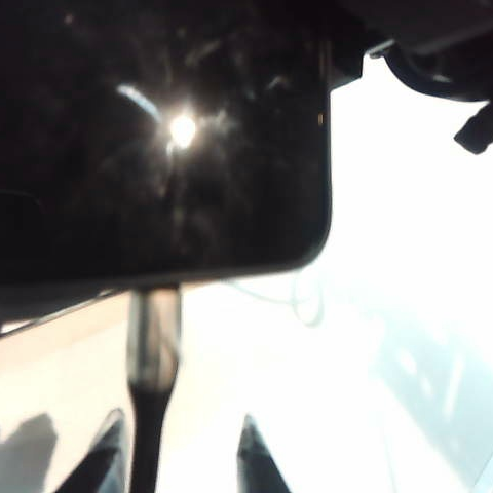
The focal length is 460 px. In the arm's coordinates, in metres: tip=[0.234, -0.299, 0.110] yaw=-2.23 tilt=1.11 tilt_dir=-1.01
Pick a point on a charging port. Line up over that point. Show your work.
Charging port: at (154, 280)
Going straight down, the gripper lands at: (55, 455)
Gap right in the picture: about -0.019 m, ignoring height (the point only appears right of the landing spot because of the viewpoint)
Gap up in the picture: about 0.022 m
Picture right, in the arm's axes = (cos(yaw), sin(yaw)) = (cos(-2.23), sin(-2.23)) = (-0.612, -0.790)
Picture up, in the arm's axes = (-sin(yaw), cos(yaw)) = (0.790, -0.612)
Move = gap right * picture right + gap up * picture up = -0.019 * (-0.612, -0.790) + 0.022 * (0.790, -0.612) = (0.029, 0.002) m
Goal = tip + move = (0.234, -0.299) + (0.029, 0.002) = (0.263, -0.297) m
Distance to move = sqrt(0.029^2 + 0.002^2) = 0.029 m
Lined up already (within 0.02 m)? 0.029 >= 0.02, so no
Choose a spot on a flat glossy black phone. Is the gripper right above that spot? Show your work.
Flat glossy black phone: at (118, 134)
Going straight down, the gripper lands at: (55, 455)
Gap right in the picture: about -0.032 m, ignoring height (the point only appears right of the landing spot because of the viewpoint)
Gap up in the picture: about 0.041 m
Picture right, in the arm's axes = (cos(yaw), sin(yaw)) = (cos(-2.23), sin(-2.23)) = (-0.612, -0.790)
Picture up, in the arm's axes = (-sin(yaw), cos(yaw)) = (0.790, -0.612)
Move = gap right * picture right + gap up * picture up = -0.032 * (-0.612, -0.790) + 0.041 * (0.790, -0.612) = (0.052, 0.000) m
Goal = tip + move = (0.234, -0.299) + (0.052, 0.000) = (0.286, -0.299) m
Distance to move = sqrt(0.052^2 + 0.000^2) = 0.052 m
Lined up (within 0.02 m)? 0.052 >= 0.02, so no
